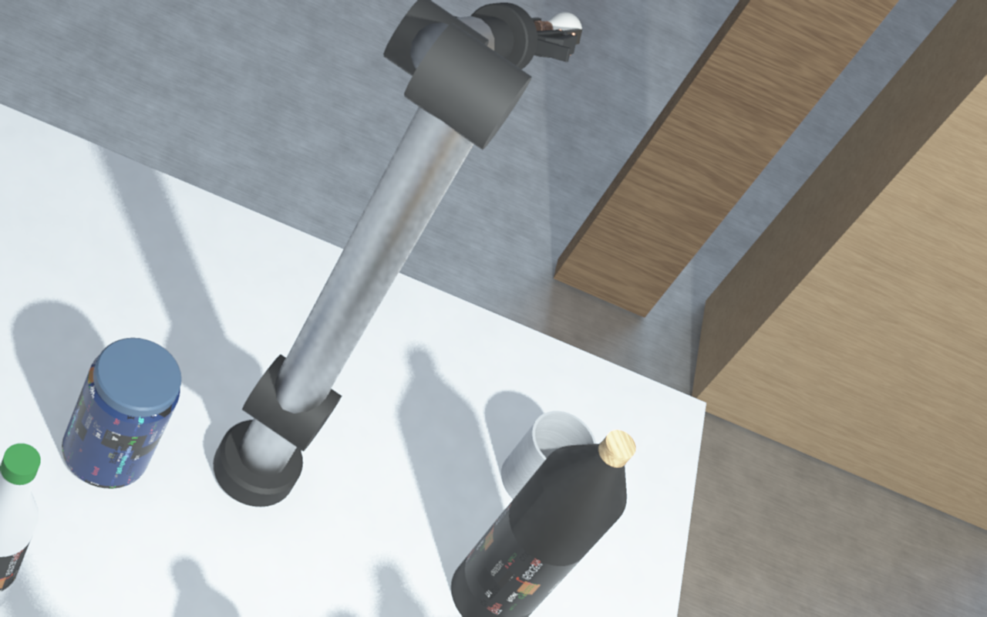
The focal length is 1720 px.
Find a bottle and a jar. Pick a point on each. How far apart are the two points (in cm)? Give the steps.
Bottle: at (545, 530), depth ≈ 160.1 cm
Jar: at (122, 413), depth ≈ 157.1 cm
Difference in the image plane ≈ 40.3 cm
Depth difference = 160.1 - 157.1 = 3.0 cm
Distance = √(difference in the image plane² + depth difference²) = √(40.3² + 3.0²) = 40.4 cm
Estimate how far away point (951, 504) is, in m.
3.156
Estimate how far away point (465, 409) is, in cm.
190.2
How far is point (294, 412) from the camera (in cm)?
161.9
